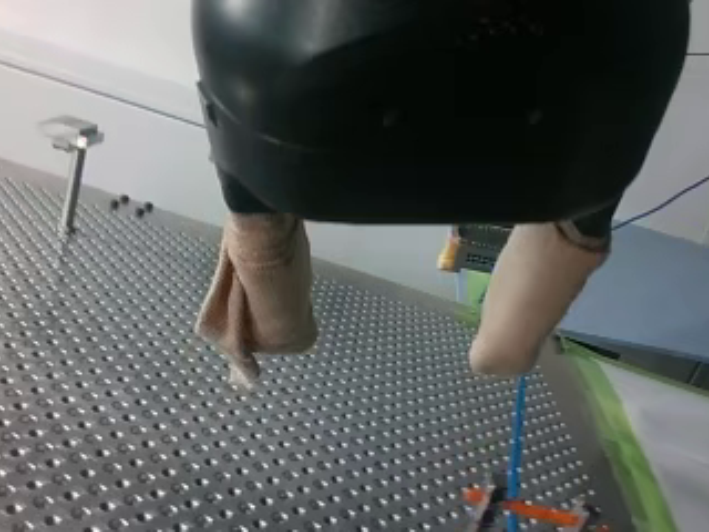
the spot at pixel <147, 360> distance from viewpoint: 50 centimeters
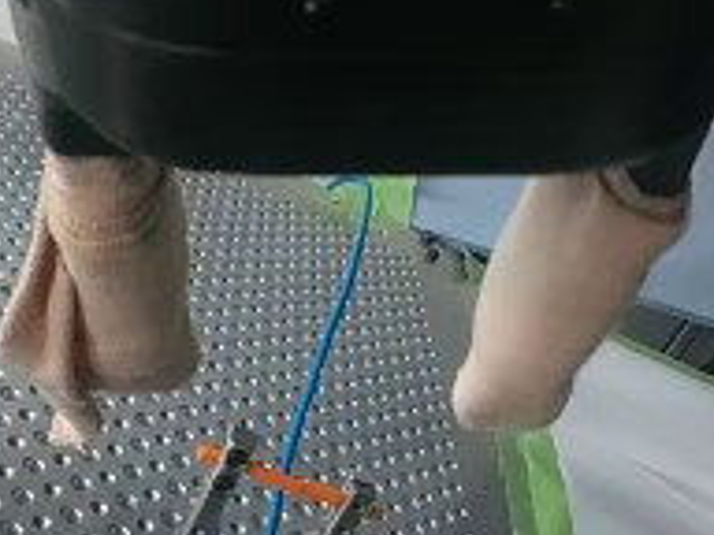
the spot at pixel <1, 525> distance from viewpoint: 41 centimeters
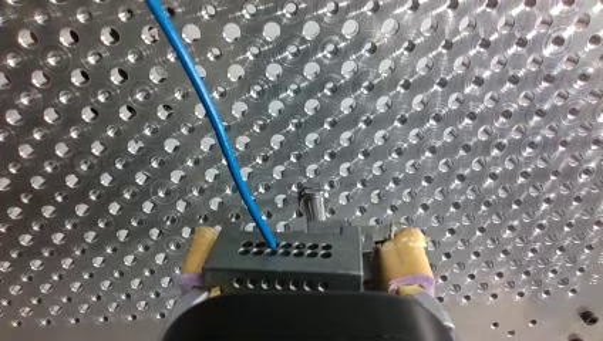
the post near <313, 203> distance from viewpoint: 26 centimeters
